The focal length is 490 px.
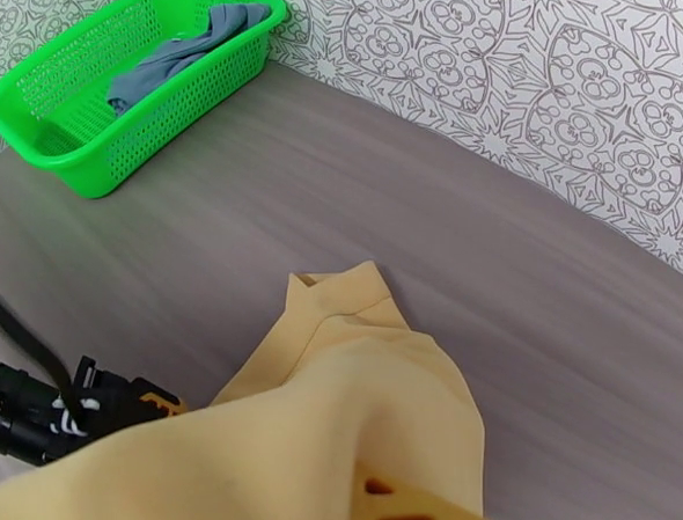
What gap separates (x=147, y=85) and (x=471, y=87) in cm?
36.2

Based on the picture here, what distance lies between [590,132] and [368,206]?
0.248m

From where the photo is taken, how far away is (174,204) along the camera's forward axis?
0.484 meters

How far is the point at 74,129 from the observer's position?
54.5 centimetres

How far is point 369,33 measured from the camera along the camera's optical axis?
525mm

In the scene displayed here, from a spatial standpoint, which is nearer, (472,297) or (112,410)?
(112,410)

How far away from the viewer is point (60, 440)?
23.2 cm

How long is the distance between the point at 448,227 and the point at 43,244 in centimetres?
42.8

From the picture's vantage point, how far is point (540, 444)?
0.353 metres

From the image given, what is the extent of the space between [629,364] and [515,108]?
0.291 metres

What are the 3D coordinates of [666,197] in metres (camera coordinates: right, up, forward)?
(0.348, 0.063, 0.429)

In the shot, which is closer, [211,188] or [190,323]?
[190,323]

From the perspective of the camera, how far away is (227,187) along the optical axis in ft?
1.633

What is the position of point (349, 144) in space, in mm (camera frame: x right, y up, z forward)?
(8, 128, 535)

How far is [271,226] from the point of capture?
471 mm

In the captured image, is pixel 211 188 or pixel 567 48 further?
pixel 211 188

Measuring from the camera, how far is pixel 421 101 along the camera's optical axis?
0.553 metres
